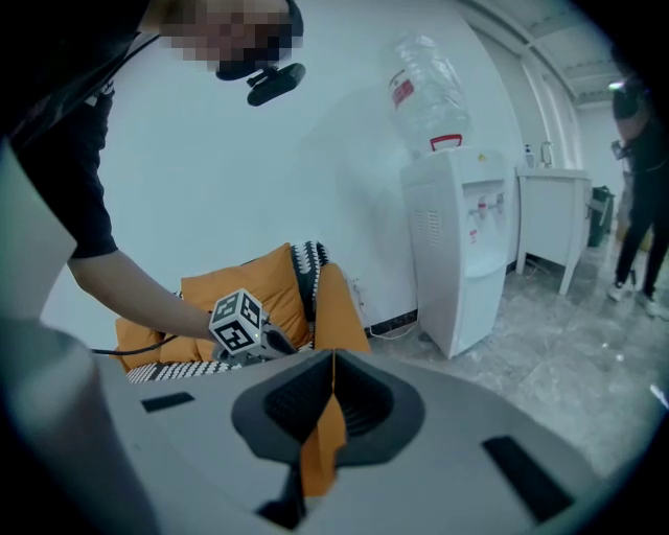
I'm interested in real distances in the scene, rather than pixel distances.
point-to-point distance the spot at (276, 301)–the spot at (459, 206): 621mm.
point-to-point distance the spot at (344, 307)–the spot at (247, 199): 575mm.
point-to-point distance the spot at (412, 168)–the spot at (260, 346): 692mm.
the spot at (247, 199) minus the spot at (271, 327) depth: 227mm.
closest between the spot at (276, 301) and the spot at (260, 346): The spot at (260, 346).
